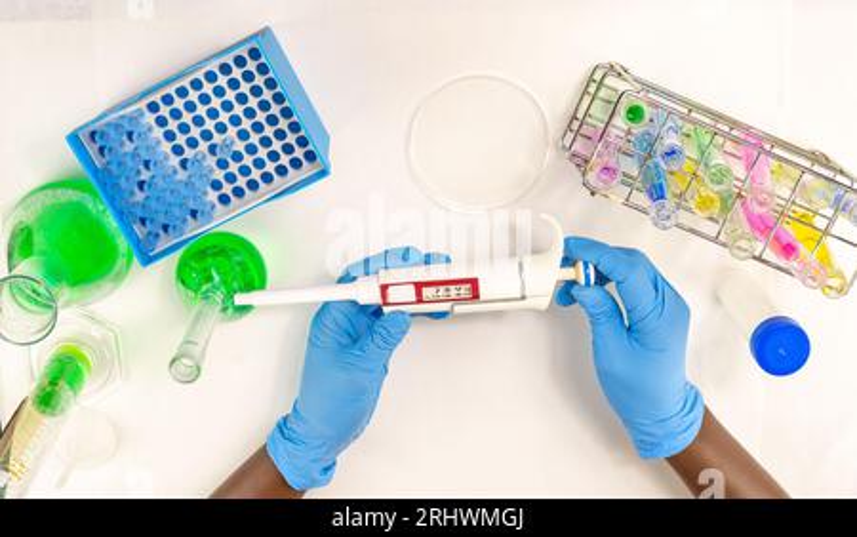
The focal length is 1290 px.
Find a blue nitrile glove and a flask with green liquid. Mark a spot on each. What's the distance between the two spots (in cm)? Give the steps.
Blue nitrile glove: at (341, 377), depth ≈ 74.6 cm
Flask with green liquid: at (212, 292), depth ≈ 75.9 cm
Offset in the image plane ≈ 9.2 cm
Depth offset = 75.9 - 74.6 = 1.3 cm
Distance = √(offset in the image plane² + depth offset²) = √(9.2² + 1.3²) = 9.3 cm
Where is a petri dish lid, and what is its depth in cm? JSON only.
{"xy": [478, 143], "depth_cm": 77.7}
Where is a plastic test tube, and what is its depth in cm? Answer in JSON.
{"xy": [764, 326], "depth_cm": 73.8}
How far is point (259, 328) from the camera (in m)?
0.792
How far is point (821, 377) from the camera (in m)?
0.792
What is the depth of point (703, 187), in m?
0.725
